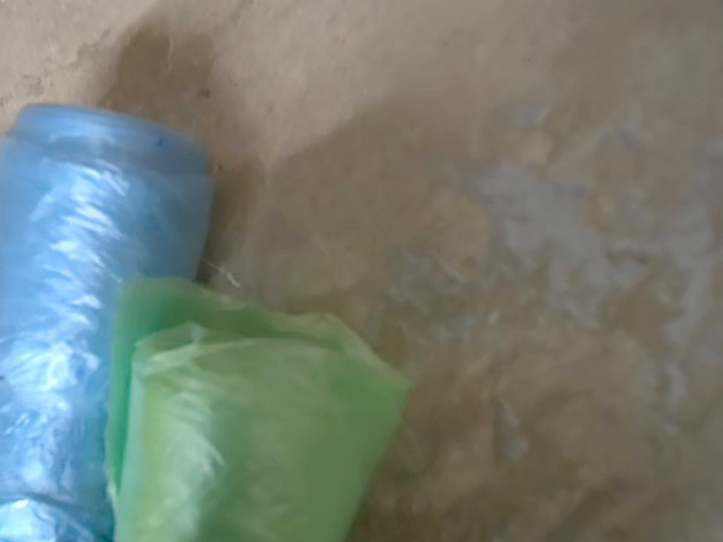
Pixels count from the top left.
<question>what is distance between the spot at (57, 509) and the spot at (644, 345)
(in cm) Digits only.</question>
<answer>9.3</answer>
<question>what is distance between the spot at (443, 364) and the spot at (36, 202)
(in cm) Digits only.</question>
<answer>7.2</answer>
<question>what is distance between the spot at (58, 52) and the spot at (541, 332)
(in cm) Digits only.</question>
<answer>11.7</answer>
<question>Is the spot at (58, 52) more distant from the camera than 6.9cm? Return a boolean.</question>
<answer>true</answer>
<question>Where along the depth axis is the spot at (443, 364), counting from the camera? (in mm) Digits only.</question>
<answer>99</answer>
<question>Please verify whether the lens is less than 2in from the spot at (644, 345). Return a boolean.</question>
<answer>false</answer>
